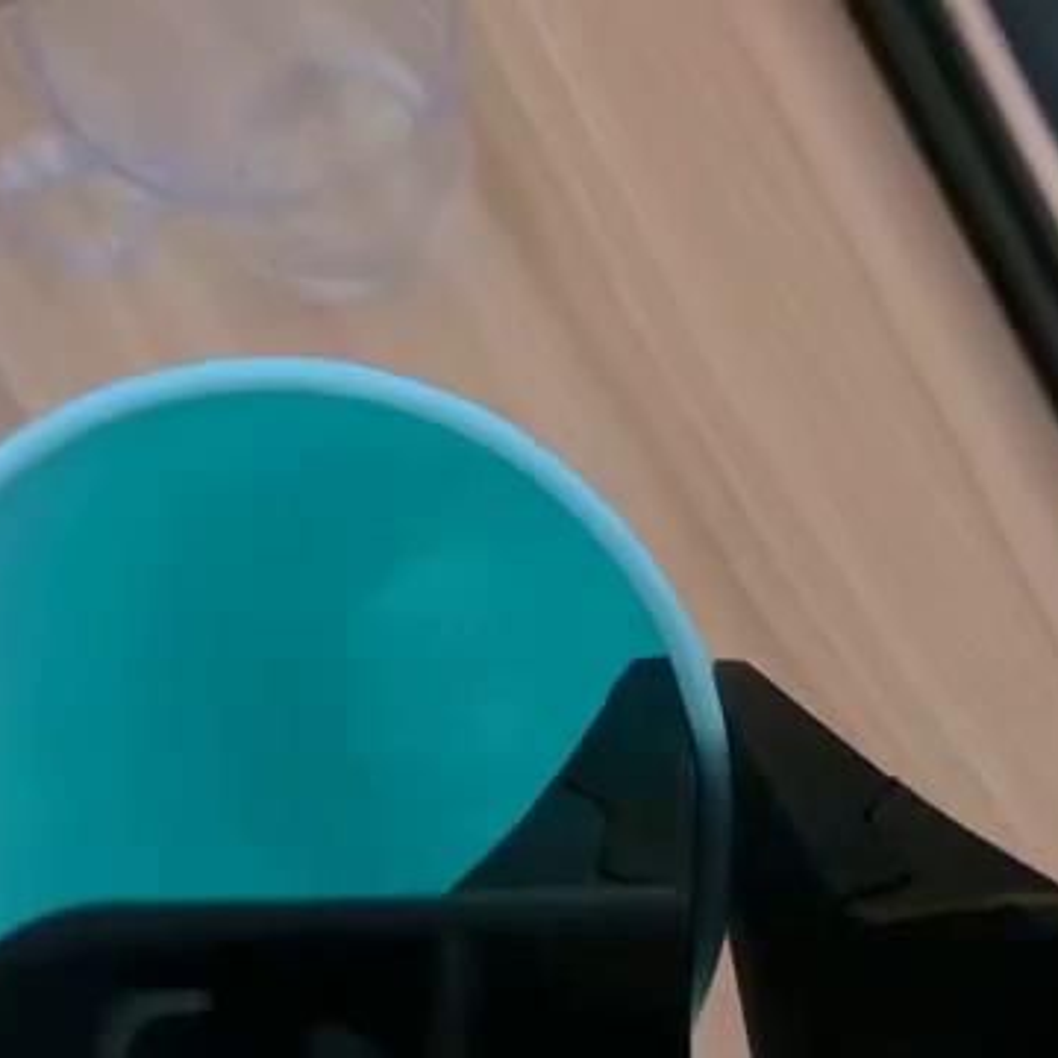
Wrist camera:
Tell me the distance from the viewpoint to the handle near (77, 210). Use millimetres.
Maybe 253 millimetres.
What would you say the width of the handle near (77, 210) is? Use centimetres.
Around 3.0 centimetres across.
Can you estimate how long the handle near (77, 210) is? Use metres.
That's around 0.043 metres.
